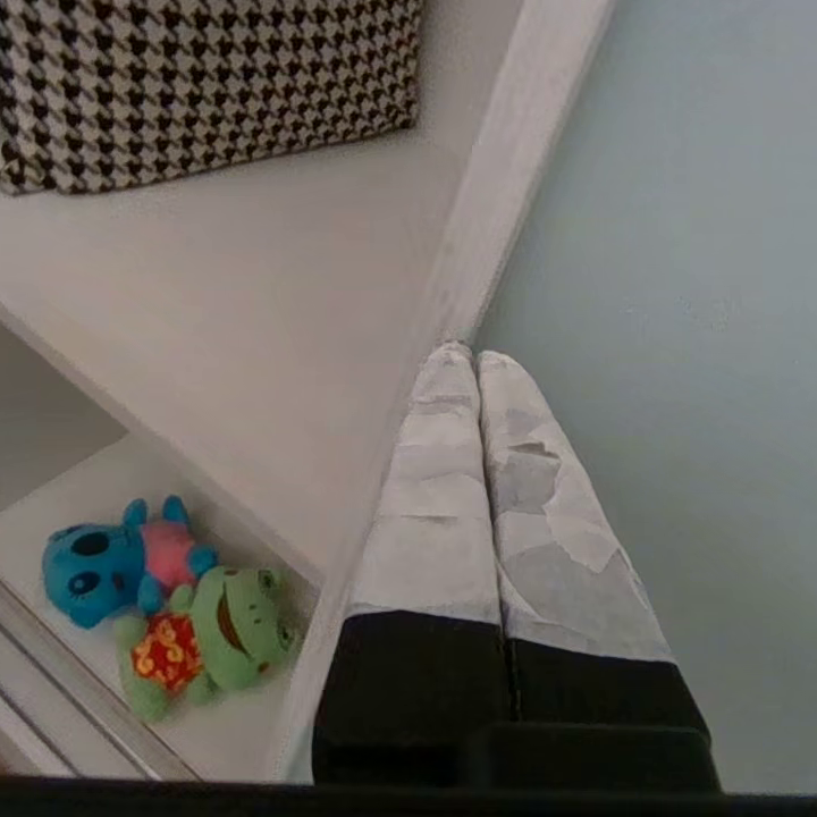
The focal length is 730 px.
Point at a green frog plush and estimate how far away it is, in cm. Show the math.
Position in the image: (195, 650)
Endpoints: (119, 667), (277, 611)
Apparent span = √((277 - 119)² + (667 - 611)²) = 168 px
True span ≈ 17.7 cm
Distance from the camera = focal length · true span / apparent span = 730 · 17.7 / 168 = 76.9 cm
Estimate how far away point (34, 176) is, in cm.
57.6
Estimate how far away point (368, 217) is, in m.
0.680
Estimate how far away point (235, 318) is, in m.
0.536
